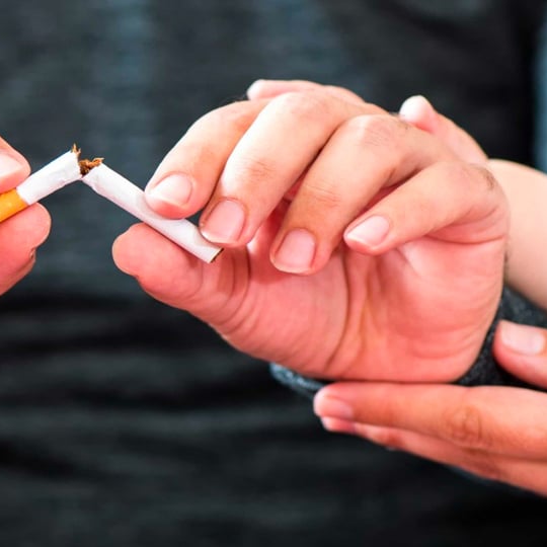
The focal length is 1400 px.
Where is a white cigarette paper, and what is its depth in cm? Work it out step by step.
Location: (146, 213)
Endpoints: (89, 170), (215, 256)
Size in the image = sqrt((215 - 89)^2 + (256 - 170)^2) = 153 px
Real size: about 4.1 cm
Depth = focal length * real size / size in the image = 1400 * 4.1 / 153 = 37.5 cm
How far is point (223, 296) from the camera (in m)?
0.40
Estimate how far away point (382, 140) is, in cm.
38.5
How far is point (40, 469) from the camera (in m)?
0.56
